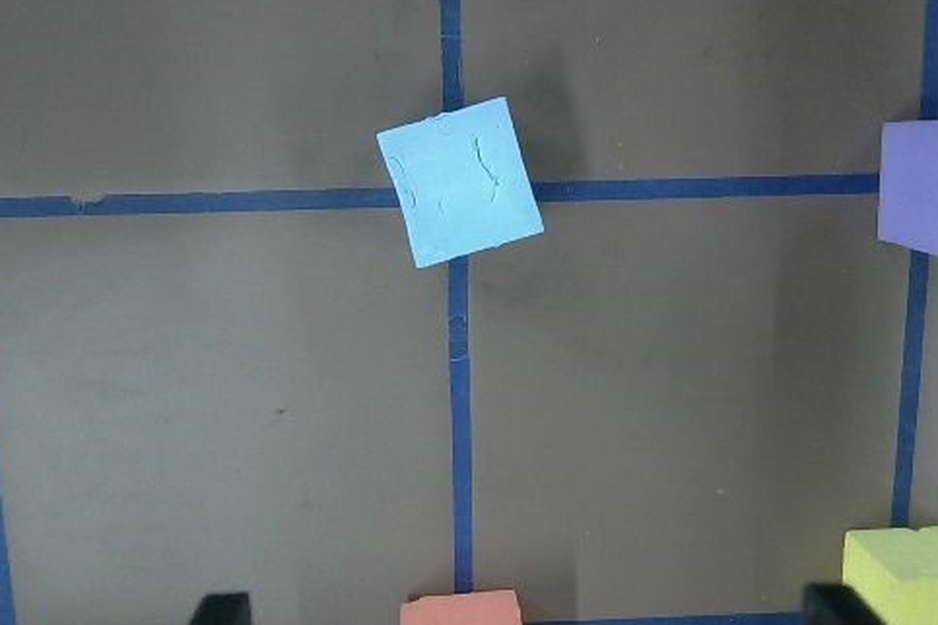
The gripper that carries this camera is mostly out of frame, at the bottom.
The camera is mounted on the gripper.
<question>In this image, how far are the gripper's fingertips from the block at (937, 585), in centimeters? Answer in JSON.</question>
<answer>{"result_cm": 35.5}</answer>
